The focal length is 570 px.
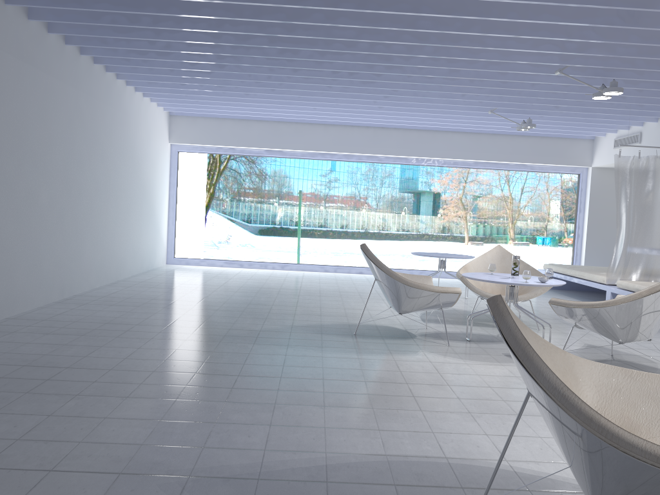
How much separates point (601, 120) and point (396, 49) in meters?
4.32

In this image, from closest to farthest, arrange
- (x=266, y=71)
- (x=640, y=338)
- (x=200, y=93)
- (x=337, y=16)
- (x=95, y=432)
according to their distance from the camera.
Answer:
1. (x=95, y=432)
2. (x=640, y=338)
3. (x=337, y=16)
4. (x=266, y=71)
5. (x=200, y=93)

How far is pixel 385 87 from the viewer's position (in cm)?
656

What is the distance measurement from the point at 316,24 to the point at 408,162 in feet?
16.4

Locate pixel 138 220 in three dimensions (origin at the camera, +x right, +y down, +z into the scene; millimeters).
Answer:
(-2665, -373, 7972)

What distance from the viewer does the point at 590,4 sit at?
149 inches

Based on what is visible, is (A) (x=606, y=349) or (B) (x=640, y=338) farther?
(A) (x=606, y=349)

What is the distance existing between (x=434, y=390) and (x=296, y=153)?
22.3 feet

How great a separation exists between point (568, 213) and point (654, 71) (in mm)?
6064

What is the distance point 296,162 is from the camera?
1116 centimetres

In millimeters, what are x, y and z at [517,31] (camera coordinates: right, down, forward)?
(1469, -1691, 4484)

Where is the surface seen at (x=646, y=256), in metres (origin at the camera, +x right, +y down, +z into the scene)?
(3.74, 0.11, 6.75)

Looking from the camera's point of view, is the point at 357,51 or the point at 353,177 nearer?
the point at 357,51

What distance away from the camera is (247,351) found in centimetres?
396

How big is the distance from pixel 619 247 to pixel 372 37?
13.3ft

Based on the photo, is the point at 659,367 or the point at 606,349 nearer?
the point at 659,367

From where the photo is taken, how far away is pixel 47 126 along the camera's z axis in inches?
203

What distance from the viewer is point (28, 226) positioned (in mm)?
4913

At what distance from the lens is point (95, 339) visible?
13.3 feet

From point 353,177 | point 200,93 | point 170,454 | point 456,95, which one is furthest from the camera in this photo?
point 353,177

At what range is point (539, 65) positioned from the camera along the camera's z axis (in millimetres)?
5546

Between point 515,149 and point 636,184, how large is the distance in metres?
2.92

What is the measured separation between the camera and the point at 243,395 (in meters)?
3.02
